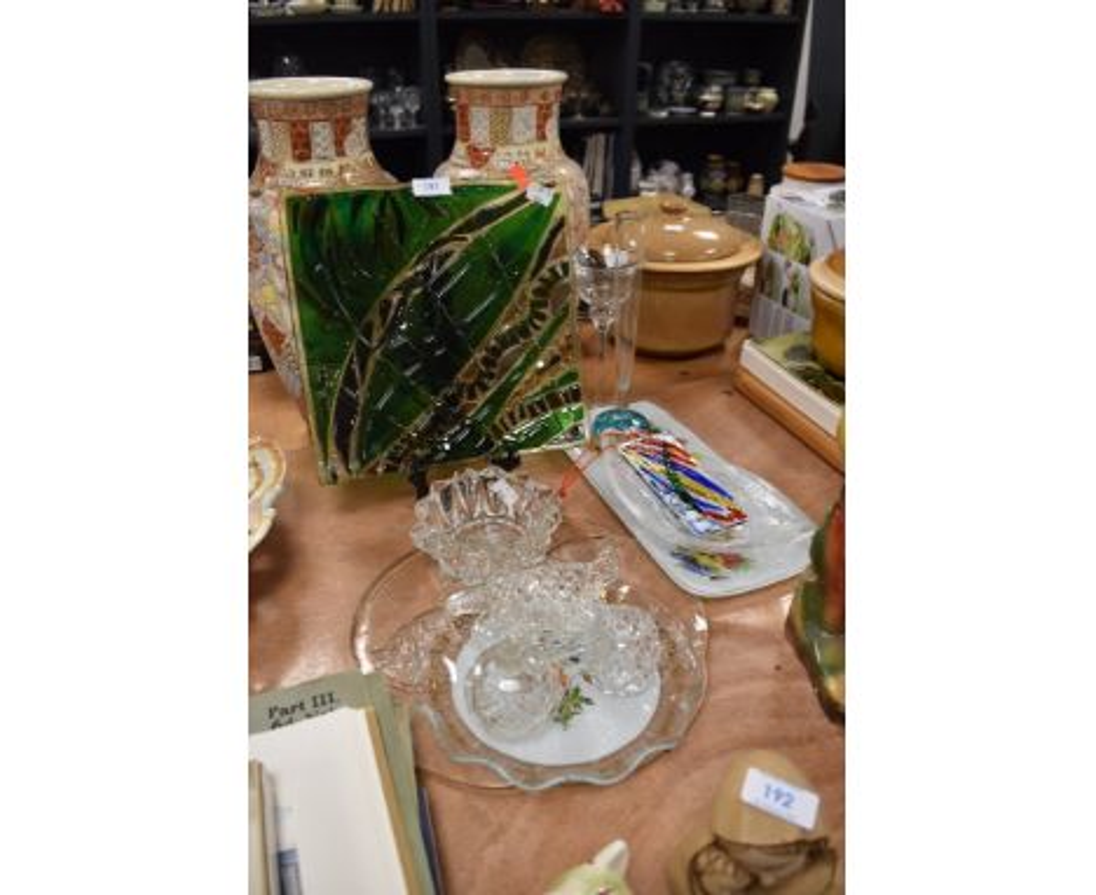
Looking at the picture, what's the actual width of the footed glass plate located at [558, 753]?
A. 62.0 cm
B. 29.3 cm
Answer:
B.
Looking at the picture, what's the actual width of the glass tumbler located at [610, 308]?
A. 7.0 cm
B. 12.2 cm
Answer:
A.
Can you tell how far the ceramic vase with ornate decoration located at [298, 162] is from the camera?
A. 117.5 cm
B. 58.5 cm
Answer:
A.
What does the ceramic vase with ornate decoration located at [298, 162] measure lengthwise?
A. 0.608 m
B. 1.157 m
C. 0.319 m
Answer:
C.
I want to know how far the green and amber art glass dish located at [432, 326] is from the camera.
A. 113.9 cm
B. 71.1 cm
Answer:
A.
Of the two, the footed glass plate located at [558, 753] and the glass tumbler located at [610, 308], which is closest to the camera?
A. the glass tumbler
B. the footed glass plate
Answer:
B.
